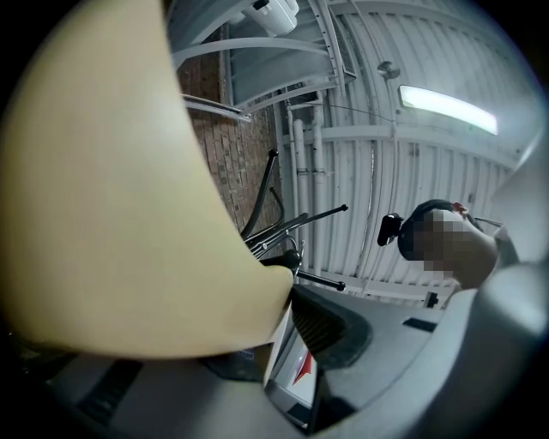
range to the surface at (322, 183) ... 113.5 cm
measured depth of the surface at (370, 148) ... 108.7 cm
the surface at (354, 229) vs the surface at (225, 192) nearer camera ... the surface at (225, 192)
